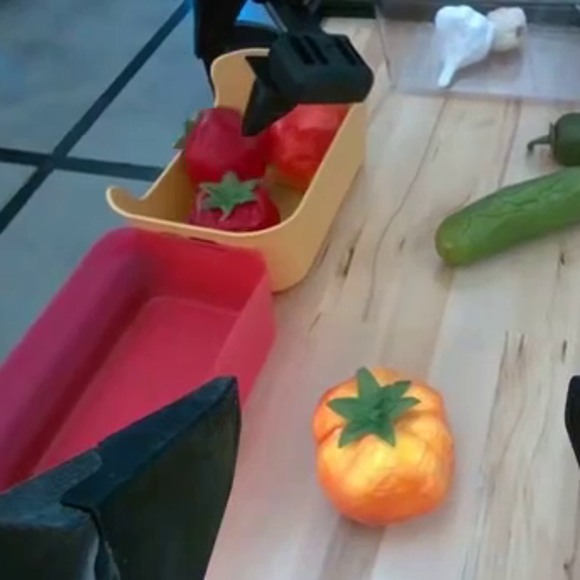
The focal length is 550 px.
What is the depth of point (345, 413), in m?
0.277
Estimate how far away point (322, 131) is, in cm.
42.3
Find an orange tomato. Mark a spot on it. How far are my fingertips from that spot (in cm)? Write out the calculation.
Where the fingertips would meet: at (404, 406), depth ≈ 11.0 cm
Orange tomato: at (383, 448), depth ≈ 26.1 cm
Ahead = object depth - fingertip depth = 26.1 - 11.0 = 15.1 cm
Right of the fingertips ≈ 0.4 cm
Down from the fingertips ≈ 4.7 cm
Distance = √(ahead² + right² + down²) = √(15.1² + 0.4² + 4.7²) = 15.8 cm
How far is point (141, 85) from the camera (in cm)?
219.2
